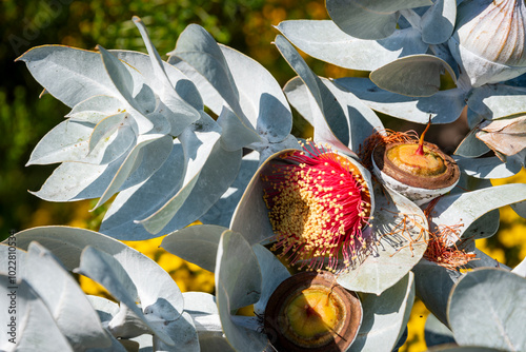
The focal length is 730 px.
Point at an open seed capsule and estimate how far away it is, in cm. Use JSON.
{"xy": [416, 170], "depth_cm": 47.6}
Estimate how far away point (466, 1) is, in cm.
50.3
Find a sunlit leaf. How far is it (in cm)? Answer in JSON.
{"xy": [349, 45], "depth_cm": 52.8}
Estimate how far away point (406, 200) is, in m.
0.478
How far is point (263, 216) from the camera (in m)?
0.498
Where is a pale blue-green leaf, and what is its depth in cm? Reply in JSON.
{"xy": [121, 252], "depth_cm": 45.9}
